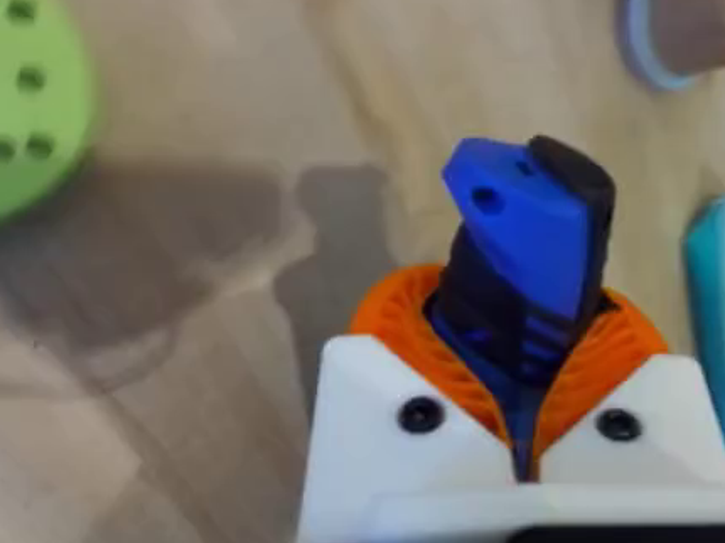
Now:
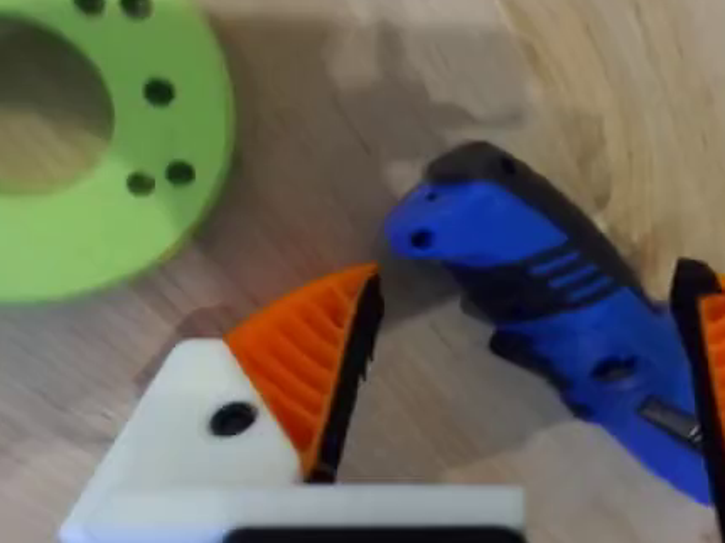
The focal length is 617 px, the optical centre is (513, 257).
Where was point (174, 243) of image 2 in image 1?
[24, 208]
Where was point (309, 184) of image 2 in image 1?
[155, 184]
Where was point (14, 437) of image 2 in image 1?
out of view
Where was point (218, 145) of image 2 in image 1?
[80, 129]
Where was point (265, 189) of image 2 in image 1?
[113, 183]
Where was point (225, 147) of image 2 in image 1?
[86, 131]
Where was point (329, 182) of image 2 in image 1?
[174, 185]
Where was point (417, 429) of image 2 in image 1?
[239, 429]
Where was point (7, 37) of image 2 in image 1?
out of view
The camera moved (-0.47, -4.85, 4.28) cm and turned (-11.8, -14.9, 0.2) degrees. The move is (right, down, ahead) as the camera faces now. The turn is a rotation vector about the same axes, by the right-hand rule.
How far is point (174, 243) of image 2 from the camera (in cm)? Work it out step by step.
Match in image 1: (24, 208)
Lens distortion: small
Without the rotation = (24, 208) rotated by (11.8, 14.9, -0.2) degrees = (233, 94)
Shift in y = 94 - 243 = -149 px
Pixels from centre = 94 - 257 = -163 px
Depth = (focal length * move down - pixels from centre * move ahead) / shift = (617 * (-4.85) - (-163) * 4.28) / (-149) = (-2992.45 - (-697.64)) / (-149) = -2294.81 / (-149) = 15.4 cm
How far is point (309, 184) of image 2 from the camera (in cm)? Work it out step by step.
Match in image 1: (155, 184)
Lens distortion: small
Without the rotation = (155, 184) rotated by (11.8, 14.9, -0.2) degrees = (335, 66)
Shift in y = 66 - 184 = -118 px
Pixels from centre = 66 - 257 = -191 px
Depth = (focal length * move down - pixels from centre * move ahead) / shift = (617 * (-4.85) - (-191) * 4.28) / (-118) = (-2992.45 - (-817.48)) / (-118) = -2174.97 / (-118) = 18.4 cm
